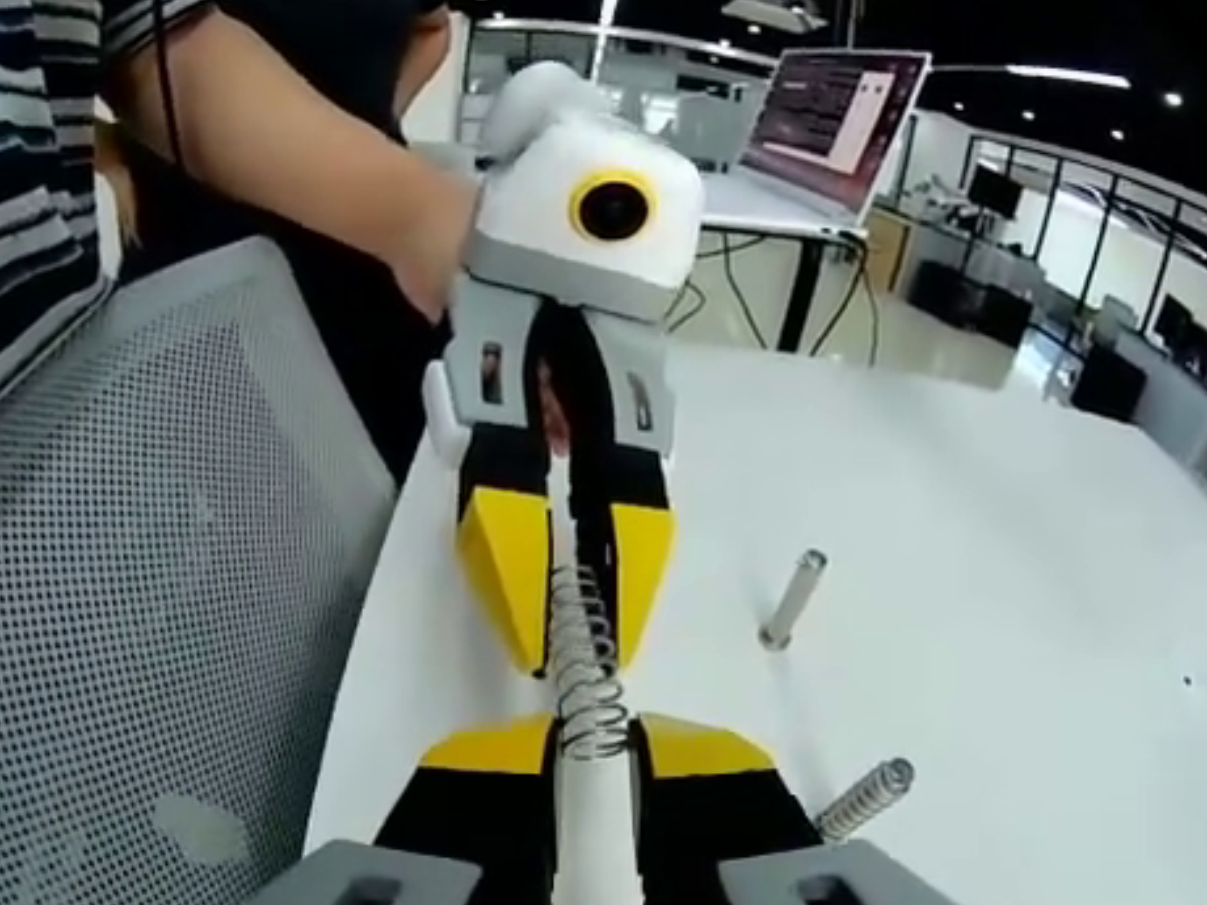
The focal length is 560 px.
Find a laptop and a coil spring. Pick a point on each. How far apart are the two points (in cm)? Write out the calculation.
Laptop: pixel (801, 179), depth ≈ 61.3 cm
Coil spring: pixel (591, 706), depth ≈ 12.7 cm
Difference in the image plane ≈ 56.2 cm
Depth difference = 61.3 - 12.7 = 48.6 cm
Total distance = sqrt(difference in the image plane^2 + depth difference^2) = sqrt(56.2^2 + 48.6^2) = 74.3 cm
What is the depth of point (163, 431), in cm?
17.9
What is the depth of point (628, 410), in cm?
18.0
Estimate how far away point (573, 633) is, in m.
0.138
